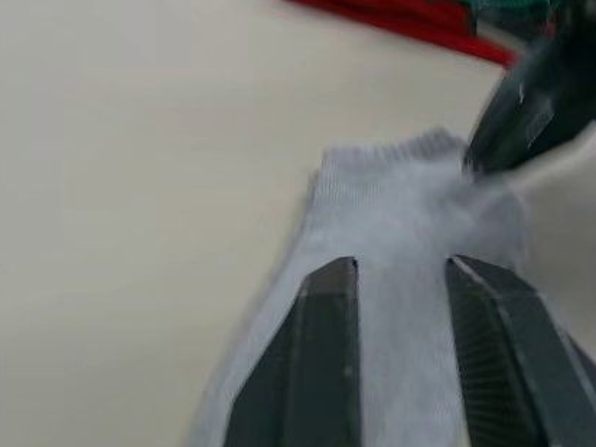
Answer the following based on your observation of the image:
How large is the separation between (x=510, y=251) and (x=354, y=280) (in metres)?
0.155

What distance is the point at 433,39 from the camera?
1.200ft

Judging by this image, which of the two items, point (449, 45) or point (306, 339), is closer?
point (306, 339)

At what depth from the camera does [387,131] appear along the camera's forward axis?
27.5 cm

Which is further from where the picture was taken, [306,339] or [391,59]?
[391,59]

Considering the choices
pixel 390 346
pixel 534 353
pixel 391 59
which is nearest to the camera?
pixel 534 353

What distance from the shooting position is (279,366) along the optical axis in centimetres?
6.9

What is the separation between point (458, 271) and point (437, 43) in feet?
1.017

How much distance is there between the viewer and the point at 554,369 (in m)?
0.063

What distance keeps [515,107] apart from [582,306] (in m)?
0.079

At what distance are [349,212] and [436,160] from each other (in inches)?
2.38

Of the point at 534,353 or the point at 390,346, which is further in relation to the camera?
the point at 390,346

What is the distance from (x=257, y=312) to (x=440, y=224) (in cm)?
8.8

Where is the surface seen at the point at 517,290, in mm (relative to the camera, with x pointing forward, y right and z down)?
(76, 30, 9)

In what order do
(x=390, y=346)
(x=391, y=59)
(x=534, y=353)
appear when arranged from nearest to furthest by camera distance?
1. (x=534, y=353)
2. (x=390, y=346)
3. (x=391, y=59)

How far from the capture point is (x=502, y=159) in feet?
0.653

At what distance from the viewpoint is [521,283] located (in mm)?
79

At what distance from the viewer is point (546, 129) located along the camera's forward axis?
19.4 cm

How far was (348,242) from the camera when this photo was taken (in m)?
0.214

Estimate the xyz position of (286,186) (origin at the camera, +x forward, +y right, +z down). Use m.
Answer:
(0.237, -0.004, -0.015)

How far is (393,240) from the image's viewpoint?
218 millimetres

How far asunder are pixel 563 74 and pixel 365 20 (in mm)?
199

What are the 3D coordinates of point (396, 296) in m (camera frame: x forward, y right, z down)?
(0.196, 0.034, 0.025)
